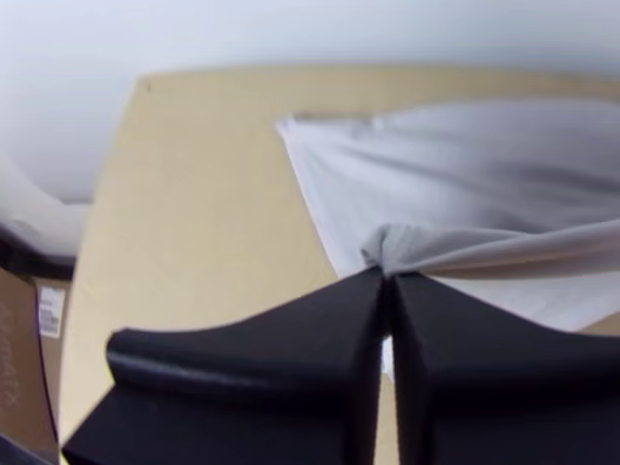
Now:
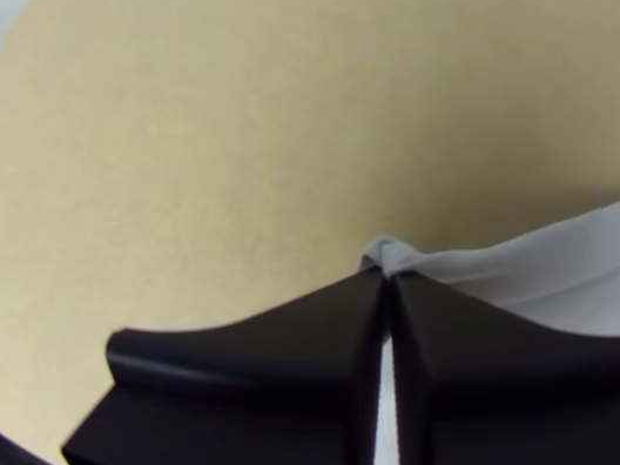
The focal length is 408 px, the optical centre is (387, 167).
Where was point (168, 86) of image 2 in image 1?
[262, 211]
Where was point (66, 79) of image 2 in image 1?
[178, 194]
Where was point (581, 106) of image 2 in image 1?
[560, 220]
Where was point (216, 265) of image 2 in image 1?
hidden
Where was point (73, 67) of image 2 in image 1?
[182, 185]
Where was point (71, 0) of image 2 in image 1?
[167, 118]
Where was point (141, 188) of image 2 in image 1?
[250, 285]
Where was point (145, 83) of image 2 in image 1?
[244, 207]
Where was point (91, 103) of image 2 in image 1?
[203, 218]
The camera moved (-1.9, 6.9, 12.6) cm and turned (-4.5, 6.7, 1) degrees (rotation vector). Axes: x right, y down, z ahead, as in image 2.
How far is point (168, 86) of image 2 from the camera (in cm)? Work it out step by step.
Match in image 1: (262, 211)
Lens distortion: too large to triangulate
Estimated depth: about 23.7 cm
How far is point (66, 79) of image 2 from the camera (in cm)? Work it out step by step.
Match in image 1: (178, 194)
Lens distortion: too large to triangulate
Estimated depth: about 22.6 cm
